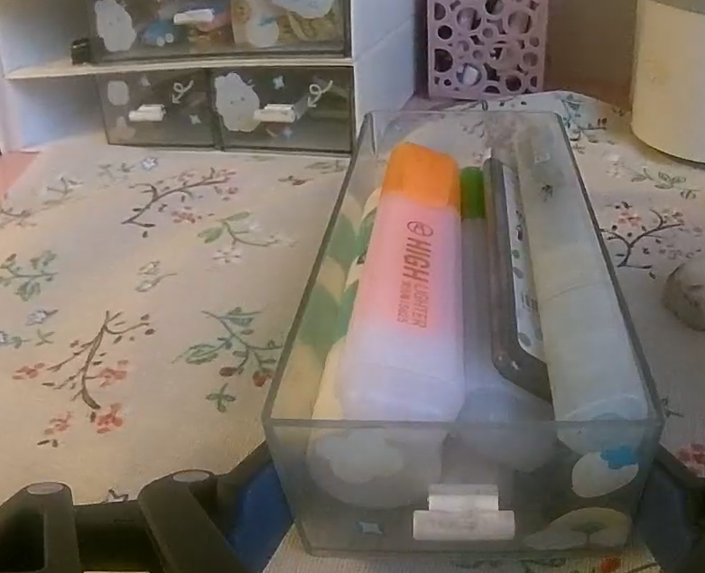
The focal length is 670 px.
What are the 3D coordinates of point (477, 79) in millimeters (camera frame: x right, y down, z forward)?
(70, -119, 371)

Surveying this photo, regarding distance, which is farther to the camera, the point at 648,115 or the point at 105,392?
the point at 648,115

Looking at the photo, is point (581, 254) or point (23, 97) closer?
point (581, 254)

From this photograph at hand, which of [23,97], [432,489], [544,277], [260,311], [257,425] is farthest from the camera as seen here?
[23,97]

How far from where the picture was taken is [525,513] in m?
0.118

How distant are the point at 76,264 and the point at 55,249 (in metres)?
0.022

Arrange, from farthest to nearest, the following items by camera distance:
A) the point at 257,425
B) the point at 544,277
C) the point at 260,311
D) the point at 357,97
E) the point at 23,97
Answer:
the point at 23,97 > the point at 357,97 > the point at 260,311 > the point at 257,425 > the point at 544,277

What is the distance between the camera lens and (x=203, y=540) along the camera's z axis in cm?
8.1

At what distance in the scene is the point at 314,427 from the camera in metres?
0.111

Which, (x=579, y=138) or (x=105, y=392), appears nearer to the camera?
(x=105, y=392)

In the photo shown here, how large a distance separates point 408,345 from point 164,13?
246mm

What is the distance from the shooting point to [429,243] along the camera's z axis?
15.6 centimetres

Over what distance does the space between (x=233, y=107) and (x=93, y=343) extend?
150mm

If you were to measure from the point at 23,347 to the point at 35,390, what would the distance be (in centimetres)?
2.6

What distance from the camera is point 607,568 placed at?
0.424ft

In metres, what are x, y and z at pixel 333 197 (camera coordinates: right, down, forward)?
(-0.008, -0.036, 0.275)

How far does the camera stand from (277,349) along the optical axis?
0.652 feet

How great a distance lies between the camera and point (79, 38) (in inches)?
13.82

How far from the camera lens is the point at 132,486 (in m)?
0.159

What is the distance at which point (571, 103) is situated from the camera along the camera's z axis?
324 mm

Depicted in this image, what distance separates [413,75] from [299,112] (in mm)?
102

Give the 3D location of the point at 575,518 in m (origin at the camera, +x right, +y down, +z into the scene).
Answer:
(0.042, 0.045, 0.119)

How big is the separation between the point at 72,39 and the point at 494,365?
334mm
